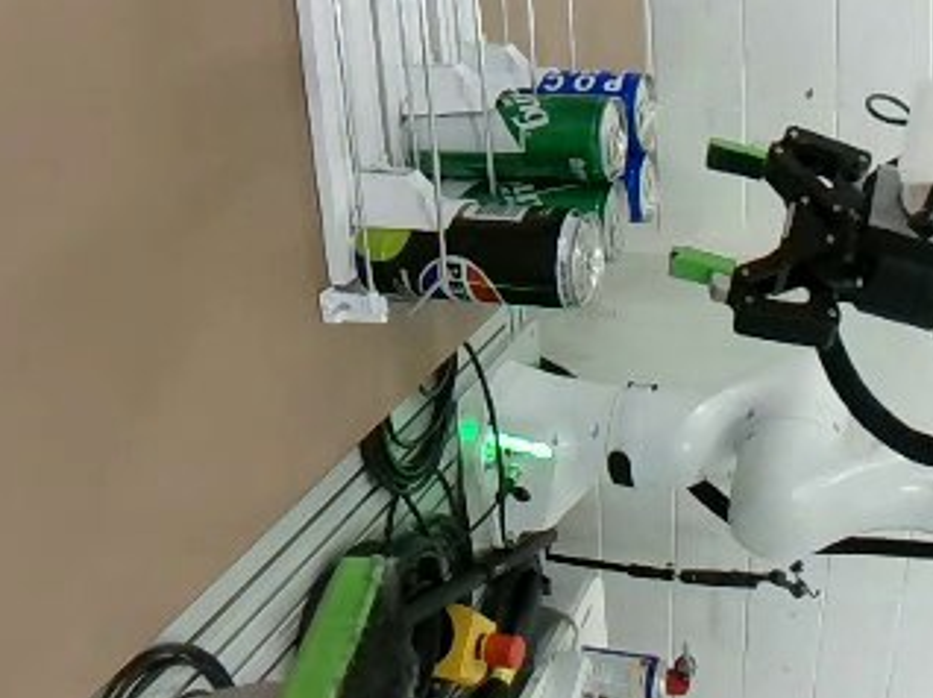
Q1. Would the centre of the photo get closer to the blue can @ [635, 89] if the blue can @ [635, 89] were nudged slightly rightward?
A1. no

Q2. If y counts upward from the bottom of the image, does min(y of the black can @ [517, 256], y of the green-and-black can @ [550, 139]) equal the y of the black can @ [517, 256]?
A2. yes

